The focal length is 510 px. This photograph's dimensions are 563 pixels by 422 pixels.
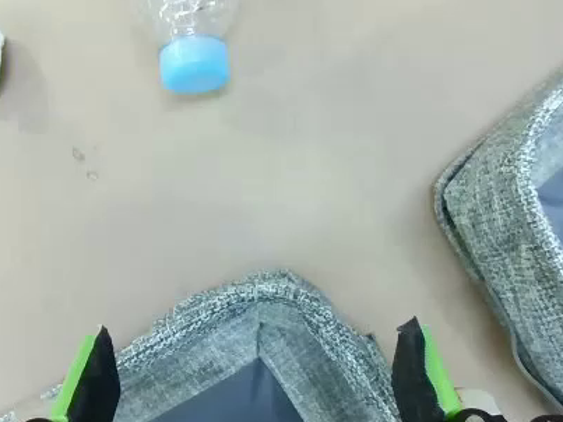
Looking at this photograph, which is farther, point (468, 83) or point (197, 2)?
point (468, 83)

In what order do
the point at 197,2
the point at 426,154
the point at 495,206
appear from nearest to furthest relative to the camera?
the point at 495,206 → the point at 197,2 → the point at 426,154

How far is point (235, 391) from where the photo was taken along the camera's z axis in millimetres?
228

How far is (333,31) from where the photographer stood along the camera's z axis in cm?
25.1

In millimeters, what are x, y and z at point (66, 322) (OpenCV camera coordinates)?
(-111, 59, 243)

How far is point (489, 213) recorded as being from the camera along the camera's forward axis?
0.582 feet

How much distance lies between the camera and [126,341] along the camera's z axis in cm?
24.0

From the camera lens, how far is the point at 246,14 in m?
0.25

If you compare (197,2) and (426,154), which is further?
(426,154)

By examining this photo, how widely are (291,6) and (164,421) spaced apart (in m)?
0.22

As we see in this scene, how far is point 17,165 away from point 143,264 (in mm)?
94

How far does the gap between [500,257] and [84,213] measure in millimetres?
198

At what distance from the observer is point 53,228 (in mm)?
248

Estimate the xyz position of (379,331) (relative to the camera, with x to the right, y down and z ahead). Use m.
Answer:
(0.047, 0.057, 0.234)

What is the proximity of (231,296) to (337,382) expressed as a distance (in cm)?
8.3

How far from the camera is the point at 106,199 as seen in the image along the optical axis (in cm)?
24.8

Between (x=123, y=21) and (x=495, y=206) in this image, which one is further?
(x=123, y=21)

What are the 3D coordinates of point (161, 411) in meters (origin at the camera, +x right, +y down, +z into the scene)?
(-0.057, 0.098, 0.229)

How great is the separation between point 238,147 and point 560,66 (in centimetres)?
18.3

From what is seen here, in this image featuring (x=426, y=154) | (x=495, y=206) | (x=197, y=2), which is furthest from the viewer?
(x=426, y=154)

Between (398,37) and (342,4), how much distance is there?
0.112 ft

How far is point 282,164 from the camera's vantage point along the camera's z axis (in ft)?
0.80

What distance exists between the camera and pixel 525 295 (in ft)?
0.56
